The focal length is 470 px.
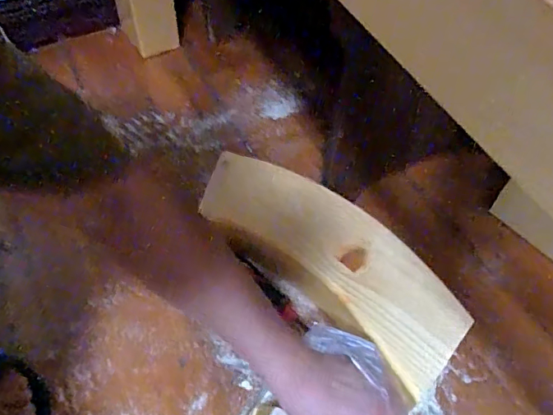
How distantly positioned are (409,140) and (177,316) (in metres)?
0.39

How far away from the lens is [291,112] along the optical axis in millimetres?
724

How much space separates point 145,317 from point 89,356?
0.07 m

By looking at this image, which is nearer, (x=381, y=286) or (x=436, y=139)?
(x=381, y=286)

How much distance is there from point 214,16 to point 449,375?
612 mm

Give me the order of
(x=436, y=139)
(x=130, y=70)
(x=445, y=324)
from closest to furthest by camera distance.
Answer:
(x=445, y=324) < (x=436, y=139) < (x=130, y=70)

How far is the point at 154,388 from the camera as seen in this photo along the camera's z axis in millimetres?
487

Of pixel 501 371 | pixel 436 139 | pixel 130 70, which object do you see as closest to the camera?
pixel 501 371

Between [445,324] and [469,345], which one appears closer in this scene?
[445,324]

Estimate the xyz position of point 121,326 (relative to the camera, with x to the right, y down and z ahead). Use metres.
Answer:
(-0.176, 0.135, 0.534)

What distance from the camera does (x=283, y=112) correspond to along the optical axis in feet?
2.37

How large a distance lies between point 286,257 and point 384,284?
11.1 centimetres

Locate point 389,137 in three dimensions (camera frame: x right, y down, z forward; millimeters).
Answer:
(159, -98, 665)

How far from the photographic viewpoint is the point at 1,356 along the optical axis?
0.49m

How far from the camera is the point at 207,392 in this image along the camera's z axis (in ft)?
1.62

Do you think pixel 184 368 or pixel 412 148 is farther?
pixel 412 148

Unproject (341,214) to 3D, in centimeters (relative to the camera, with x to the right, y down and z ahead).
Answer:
(7.4, 0.7, 53.7)

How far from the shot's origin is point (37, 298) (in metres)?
0.56

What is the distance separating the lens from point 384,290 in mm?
489

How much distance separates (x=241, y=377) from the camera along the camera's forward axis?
0.51 meters

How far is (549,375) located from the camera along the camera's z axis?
520 millimetres

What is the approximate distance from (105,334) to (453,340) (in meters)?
0.37

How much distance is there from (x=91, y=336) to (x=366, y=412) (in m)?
0.31
